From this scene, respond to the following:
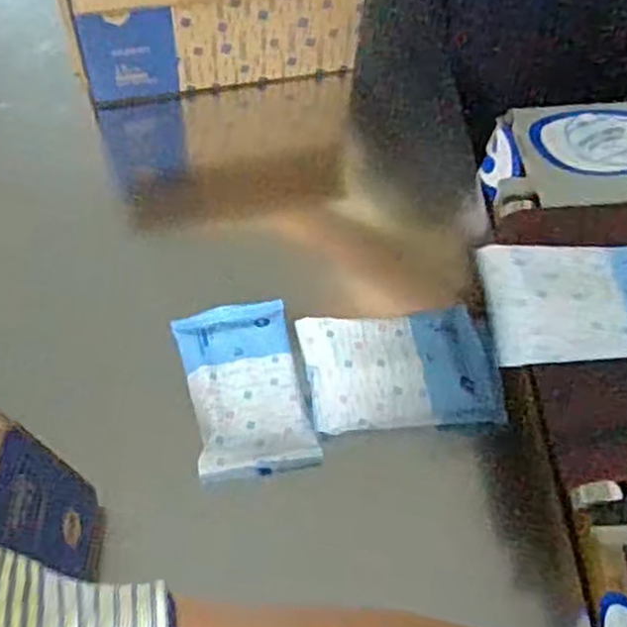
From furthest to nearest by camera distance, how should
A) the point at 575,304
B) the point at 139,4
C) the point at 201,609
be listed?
the point at 139,4 → the point at 575,304 → the point at 201,609

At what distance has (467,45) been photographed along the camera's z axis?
0.777m

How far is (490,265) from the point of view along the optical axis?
1.700 ft

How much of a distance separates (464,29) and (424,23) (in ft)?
0.125

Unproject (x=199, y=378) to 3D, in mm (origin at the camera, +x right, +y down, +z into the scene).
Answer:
(-83, 48, 544)

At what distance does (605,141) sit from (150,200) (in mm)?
445

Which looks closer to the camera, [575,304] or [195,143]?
[575,304]

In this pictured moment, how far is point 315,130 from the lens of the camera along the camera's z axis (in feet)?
2.547

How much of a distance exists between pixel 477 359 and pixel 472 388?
24 millimetres

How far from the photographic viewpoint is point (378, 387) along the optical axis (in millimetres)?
538

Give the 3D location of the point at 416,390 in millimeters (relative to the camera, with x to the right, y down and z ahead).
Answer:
(72, 56, 541)

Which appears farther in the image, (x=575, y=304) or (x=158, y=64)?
(x=158, y=64)

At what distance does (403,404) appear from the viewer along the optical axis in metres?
0.539

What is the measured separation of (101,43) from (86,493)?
380 millimetres

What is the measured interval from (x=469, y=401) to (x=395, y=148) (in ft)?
1.266

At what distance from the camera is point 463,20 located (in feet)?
2.528

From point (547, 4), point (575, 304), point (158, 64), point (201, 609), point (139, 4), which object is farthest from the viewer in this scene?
point (547, 4)

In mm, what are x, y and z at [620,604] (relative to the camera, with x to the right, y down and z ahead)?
(194, 186, 483)

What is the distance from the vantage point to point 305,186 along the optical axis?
33.34 inches

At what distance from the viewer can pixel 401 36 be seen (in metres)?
0.787

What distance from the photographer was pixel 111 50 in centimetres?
64.8

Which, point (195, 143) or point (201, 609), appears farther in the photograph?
point (195, 143)

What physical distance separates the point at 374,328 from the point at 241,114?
29.7 cm
